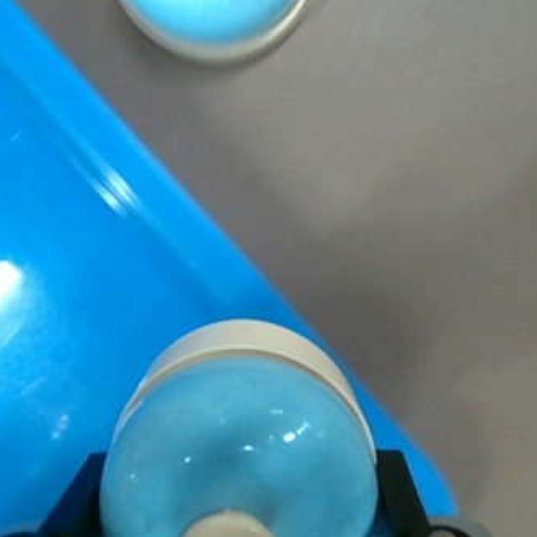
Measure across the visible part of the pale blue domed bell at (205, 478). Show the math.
True size ≈ 5.6 cm
Edge pixels: (102, 478), (376, 478)
Size in pixels = 376 - 102 = 274 px
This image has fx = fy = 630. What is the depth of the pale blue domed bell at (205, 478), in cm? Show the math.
Distance from the camera = focal length * true size / size in pixels = 630 * 5.6 / 274 = 12.9 cm
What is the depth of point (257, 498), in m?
0.118
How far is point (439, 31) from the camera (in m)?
0.199
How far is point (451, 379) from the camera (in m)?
0.215
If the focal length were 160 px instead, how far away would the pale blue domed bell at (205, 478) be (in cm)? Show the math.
Distance from the camera = focal length * true size / size in pixels = 160 * 5.6 / 274 = 3.3 cm
